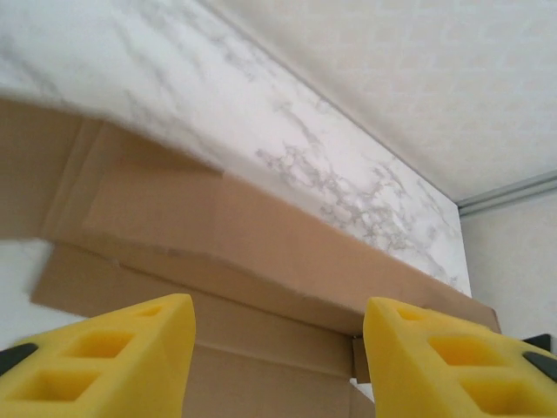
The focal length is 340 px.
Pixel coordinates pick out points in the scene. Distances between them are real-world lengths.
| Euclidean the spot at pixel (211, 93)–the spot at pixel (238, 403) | 322 millimetres |
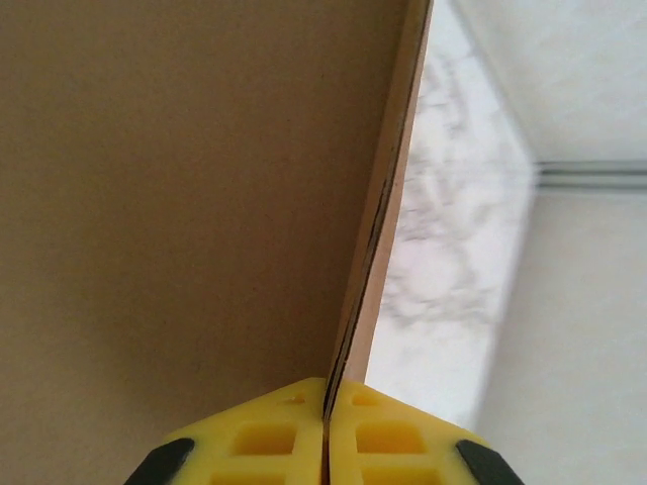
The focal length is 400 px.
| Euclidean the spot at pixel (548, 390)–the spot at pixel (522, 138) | 321 millimetres |
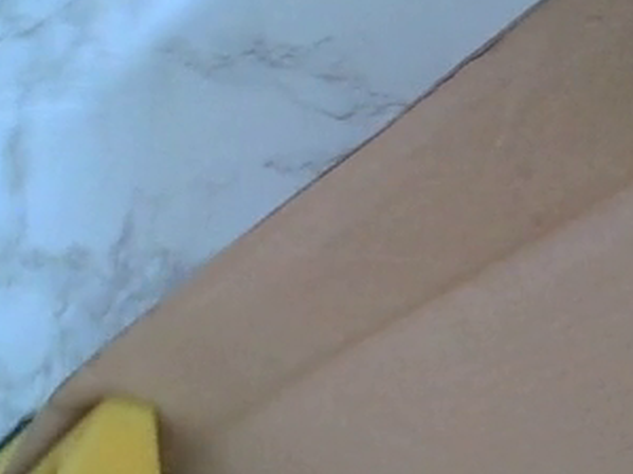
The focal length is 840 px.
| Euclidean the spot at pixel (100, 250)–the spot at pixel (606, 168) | 354 millimetres |
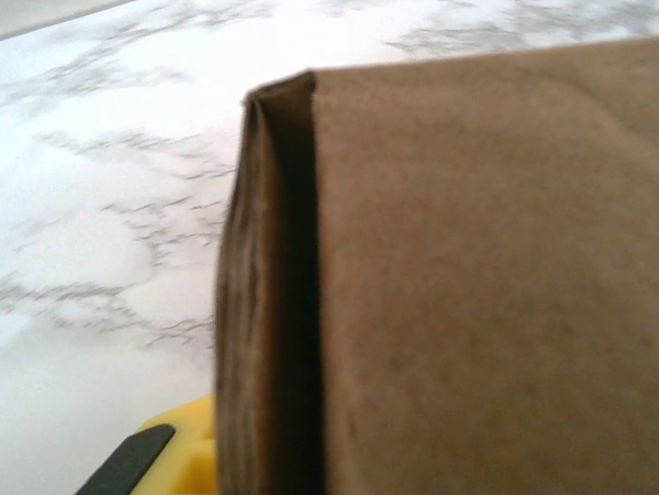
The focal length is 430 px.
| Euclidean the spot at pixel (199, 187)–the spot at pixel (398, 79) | 191 millimetres |
